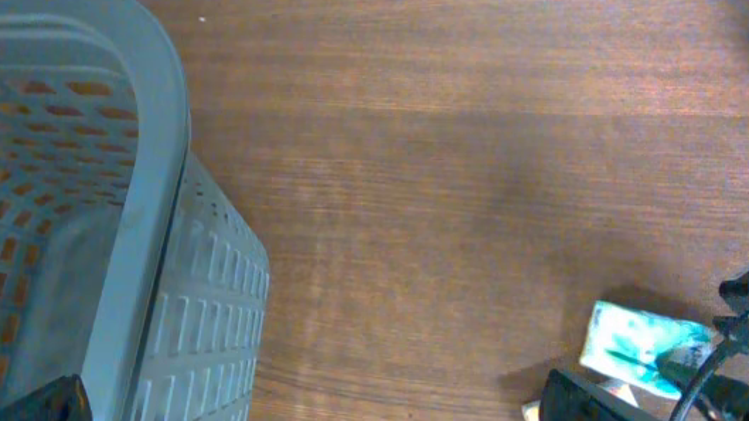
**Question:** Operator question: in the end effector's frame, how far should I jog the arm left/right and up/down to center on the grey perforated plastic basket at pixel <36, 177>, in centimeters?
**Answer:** Aligning the claw with the grey perforated plastic basket at pixel <36, 177> in the gripper frame takes 23.4 centimeters left and 5.2 centimeters down.

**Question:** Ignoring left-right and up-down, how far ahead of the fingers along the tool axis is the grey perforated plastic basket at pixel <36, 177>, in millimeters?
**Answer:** 289 millimeters along the approach axis.

